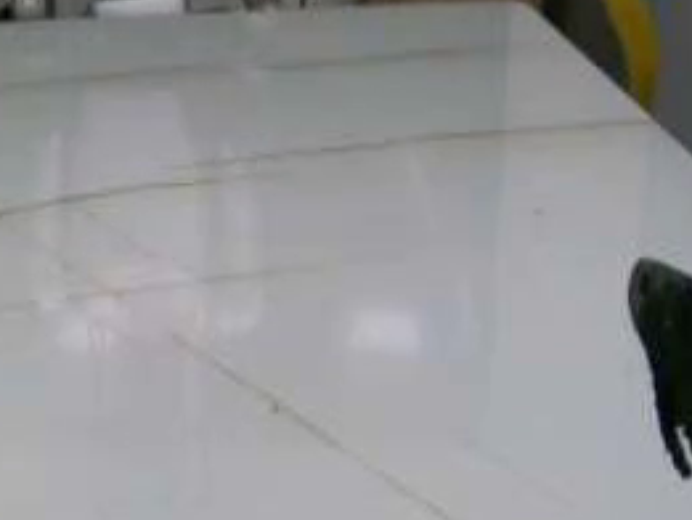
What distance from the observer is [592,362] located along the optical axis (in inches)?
14.26

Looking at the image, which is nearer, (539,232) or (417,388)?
(417,388)

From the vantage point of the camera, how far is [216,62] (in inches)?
29.48

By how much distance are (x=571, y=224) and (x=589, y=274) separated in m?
0.049

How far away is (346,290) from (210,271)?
0.066 m

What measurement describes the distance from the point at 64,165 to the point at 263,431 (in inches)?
11.07

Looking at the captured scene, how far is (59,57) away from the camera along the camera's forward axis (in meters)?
0.771

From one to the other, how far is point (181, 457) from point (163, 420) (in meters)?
0.021

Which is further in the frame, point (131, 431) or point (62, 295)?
point (62, 295)

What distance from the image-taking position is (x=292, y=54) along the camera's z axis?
2.518 ft

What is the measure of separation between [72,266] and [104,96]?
26.9 centimetres

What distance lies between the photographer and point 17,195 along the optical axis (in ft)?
1.607

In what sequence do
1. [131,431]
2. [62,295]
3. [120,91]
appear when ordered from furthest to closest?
[120,91], [62,295], [131,431]

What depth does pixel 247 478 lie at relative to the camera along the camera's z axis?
0.292 m

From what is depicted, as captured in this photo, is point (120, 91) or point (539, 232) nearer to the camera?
point (539, 232)

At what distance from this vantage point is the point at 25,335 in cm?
36.0

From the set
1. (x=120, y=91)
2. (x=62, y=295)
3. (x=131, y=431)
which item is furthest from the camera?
(x=120, y=91)

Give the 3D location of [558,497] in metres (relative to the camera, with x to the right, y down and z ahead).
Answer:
(0.066, 0.058, 0.295)

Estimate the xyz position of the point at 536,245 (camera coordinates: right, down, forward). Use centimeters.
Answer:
(9.1, -0.6, 44.9)

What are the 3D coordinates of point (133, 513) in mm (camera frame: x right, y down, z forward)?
(-69, 62, 272)

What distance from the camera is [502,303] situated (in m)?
0.397

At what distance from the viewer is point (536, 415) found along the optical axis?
1.085ft

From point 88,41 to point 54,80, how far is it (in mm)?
134
